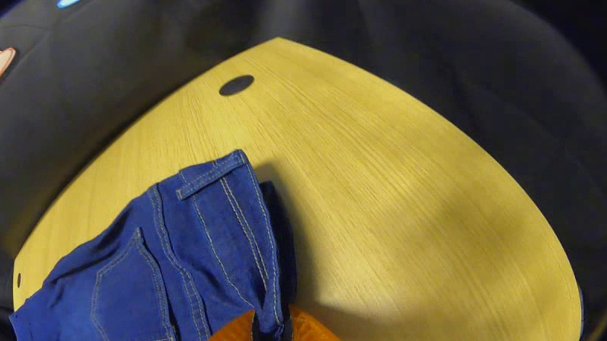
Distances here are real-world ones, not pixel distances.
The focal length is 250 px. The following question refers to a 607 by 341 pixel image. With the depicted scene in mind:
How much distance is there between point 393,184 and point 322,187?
0.174ft

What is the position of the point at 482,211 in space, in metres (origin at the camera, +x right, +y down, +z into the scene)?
(0.128, 0.025, 0.137)

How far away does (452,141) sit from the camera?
0.177m

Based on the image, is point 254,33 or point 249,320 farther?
point 254,33

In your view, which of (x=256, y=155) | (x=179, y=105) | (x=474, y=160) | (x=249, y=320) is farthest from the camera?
(x=179, y=105)

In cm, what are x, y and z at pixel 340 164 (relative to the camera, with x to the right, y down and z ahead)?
(2.9, -0.6, 19.2)

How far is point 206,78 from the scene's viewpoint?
377mm

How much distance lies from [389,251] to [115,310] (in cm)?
23.8

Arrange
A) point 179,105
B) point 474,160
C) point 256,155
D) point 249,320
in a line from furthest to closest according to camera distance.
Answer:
point 179,105, point 256,155, point 474,160, point 249,320

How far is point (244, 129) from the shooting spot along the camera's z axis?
249 mm

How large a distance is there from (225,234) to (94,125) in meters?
0.400

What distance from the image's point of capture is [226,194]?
17.1cm

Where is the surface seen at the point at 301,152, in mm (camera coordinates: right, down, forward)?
(-2, -18, 209)

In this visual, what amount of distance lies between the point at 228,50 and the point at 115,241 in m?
0.405

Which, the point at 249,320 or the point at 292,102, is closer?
the point at 249,320

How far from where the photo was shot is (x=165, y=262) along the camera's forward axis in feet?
0.515

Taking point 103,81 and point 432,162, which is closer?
point 432,162

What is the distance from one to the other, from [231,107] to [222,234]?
190 millimetres

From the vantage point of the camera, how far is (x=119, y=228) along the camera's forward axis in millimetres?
189

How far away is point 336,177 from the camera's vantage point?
0.608 ft

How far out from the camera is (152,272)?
155mm

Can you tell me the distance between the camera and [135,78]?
32.8 cm

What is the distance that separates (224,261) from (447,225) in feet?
0.506
